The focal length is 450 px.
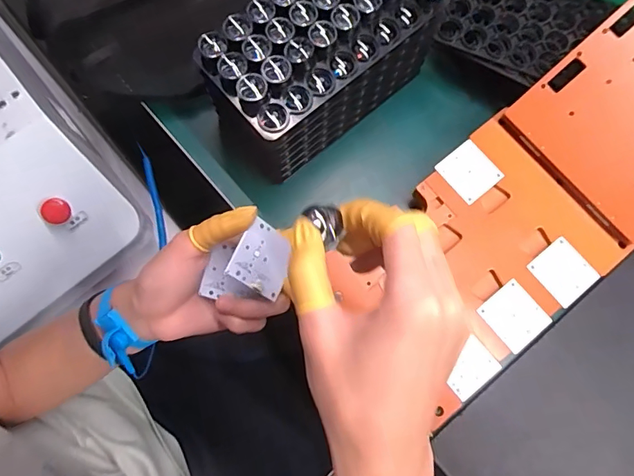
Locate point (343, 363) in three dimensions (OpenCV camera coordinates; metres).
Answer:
(0.013, 0.059, 0.210)

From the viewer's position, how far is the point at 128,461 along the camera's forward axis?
472mm

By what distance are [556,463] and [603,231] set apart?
0.209m

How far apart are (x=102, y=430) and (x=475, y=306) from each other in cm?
41.3

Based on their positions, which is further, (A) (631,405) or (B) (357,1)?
(A) (631,405)

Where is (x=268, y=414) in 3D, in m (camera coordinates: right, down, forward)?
(-0.064, 0.235, 0.595)

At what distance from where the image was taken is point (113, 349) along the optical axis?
1.088 ft

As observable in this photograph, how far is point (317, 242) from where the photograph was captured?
0.228 metres

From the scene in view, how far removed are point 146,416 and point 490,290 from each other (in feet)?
1.378

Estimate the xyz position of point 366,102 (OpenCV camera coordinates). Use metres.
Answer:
(0.048, -0.133, 0.436)

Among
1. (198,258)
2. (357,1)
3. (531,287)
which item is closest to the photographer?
(198,258)

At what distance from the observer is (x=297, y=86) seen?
13.83 inches

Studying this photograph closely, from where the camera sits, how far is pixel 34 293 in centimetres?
53.3

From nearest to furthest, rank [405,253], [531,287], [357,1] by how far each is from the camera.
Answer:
1. [405,253]
2. [357,1]
3. [531,287]

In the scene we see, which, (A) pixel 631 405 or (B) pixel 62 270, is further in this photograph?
(B) pixel 62 270

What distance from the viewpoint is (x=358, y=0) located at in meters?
0.353

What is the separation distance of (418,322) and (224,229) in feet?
0.487

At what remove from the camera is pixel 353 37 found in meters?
0.354

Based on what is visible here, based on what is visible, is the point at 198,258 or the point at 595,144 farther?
the point at 595,144

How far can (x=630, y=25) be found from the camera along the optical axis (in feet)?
1.202

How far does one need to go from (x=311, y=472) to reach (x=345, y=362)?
17.12 inches

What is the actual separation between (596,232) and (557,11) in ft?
0.687

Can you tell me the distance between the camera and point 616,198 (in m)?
0.384
